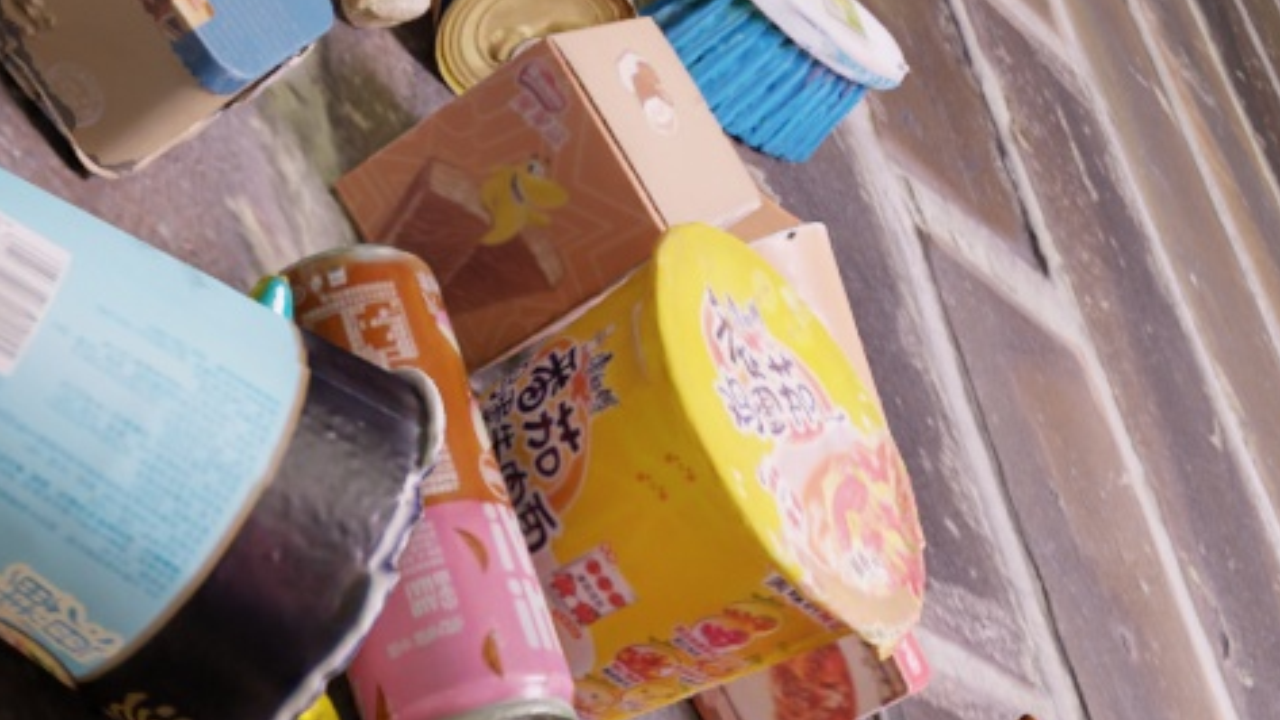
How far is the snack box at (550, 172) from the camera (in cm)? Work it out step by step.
Opposite edges: (359, 239), (666, 40)
Actual span ~ 12.2 cm
Apparent span = sqrt((666 - 359)**2 + (239 - 40)**2) = 366 px
Focal length ~ 2480 px
Distance from the camera = focal length * actual span / apparent span = 2480 * 12.2 / 366 = 82.7 cm
